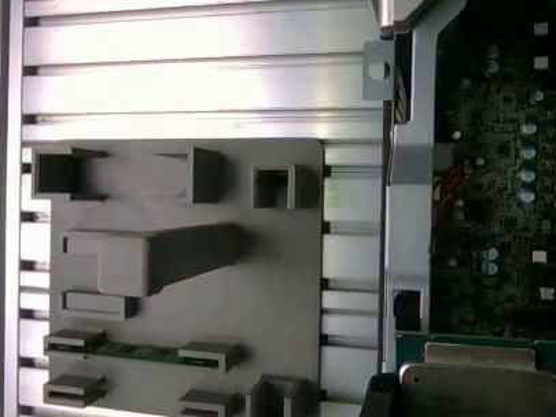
<question>Compute the norm of the vector from pixel (74, 30) to pixel (155, 376).
A) 47.4 inches B) 10.9 inches C) 22.7 inches</question>
<answer>B) 10.9 inches</answer>
<question>Compute the norm of the vector from pixel (533, 350) to pixel (126, 349).
A) 12.5 inches B) 4.6 inches C) 2.8 inches D) 7.6 inches</question>
<answer>A) 12.5 inches</answer>
<question>Compute the norm of the vector from pixel (66, 44) to pixel (169, 321).
A) 4.0 inches B) 2.6 inches C) 6.0 inches D) 9.2 inches</question>
<answer>D) 9.2 inches</answer>
<question>Tell me the distance from the viewpoint to pixel (74, 30).
A) 28.8 inches B) 17.1 inches</question>
<answer>B) 17.1 inches</answer>
<question>depth from camera for pixel (155, 376)
A) 7.5 inches B) 16.2 inches C) 3.4 inches</question>
<answer>B) 16.2 inches</answer>
<question>Measured from the camera, is pixel (533, 350) farther than pixel (278, 85)?
A) Yes B) No</question>
<answer>B) No</answer>
<question>From the camera, how far is pixel (126, 349)?
A) 16.1 inches B) 40.5 inches C) 25.5 inches</question>
<answer>A) 16.1 inches</answer>
<question>distance from camera to pixel (66, 44)?
A) 17.2 inches B) 33.2 inches</question>
<answer>A) 17.2 inches</answer>
